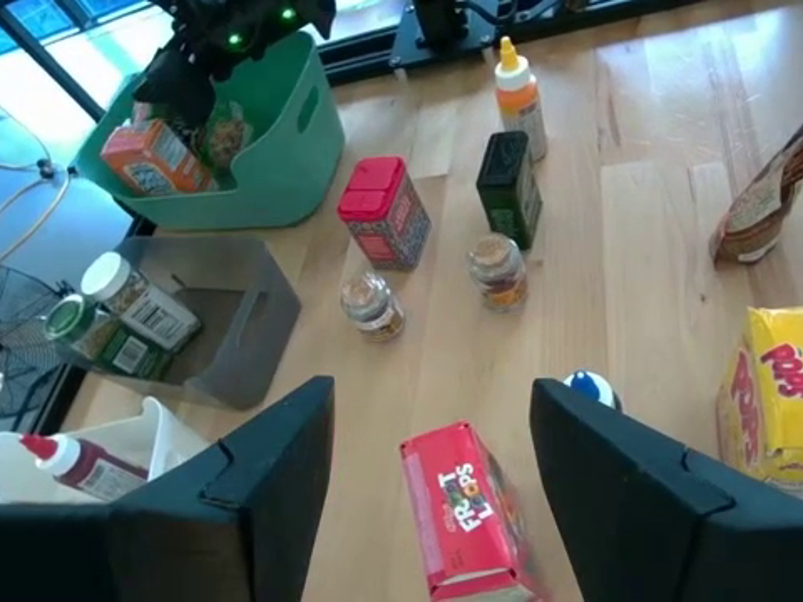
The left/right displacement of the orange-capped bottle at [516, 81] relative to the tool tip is 10 centimeters right.
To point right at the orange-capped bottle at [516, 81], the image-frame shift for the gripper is up.
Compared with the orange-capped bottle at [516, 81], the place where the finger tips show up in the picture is lower.
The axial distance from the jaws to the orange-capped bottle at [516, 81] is 38 centimeters.
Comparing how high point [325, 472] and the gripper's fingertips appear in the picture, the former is lower.
